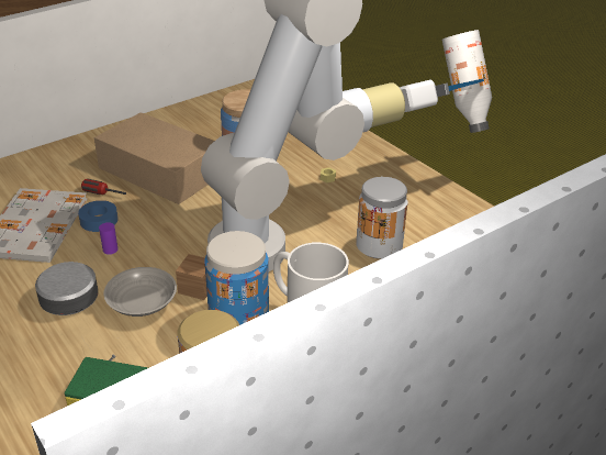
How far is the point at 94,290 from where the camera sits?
109.1 centimetres

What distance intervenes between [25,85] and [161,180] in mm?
332

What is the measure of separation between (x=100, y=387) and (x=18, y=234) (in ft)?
1.275

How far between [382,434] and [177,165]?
2.557ft

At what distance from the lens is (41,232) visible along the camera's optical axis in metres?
1.212

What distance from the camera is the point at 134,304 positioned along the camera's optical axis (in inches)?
42.93

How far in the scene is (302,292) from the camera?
999mm

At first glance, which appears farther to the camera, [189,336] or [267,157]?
[267,157]

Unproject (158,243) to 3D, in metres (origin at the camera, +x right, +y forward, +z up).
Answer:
(-0.226, 1.214, -0.025)

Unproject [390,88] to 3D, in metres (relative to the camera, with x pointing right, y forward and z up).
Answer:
(0.133, 1.215, 0.213)

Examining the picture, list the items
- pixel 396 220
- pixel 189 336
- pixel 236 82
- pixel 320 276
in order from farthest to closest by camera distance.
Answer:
pixel 236 82 → pixel 396 220 → pixel 320 276 → pixel 189 336

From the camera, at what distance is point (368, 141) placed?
1479 mm

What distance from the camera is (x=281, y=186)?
43.20 inches

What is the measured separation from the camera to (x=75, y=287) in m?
1.071

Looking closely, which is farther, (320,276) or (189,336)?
(320,276)

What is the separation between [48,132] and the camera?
4.780 ft

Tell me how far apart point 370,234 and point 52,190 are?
551mm
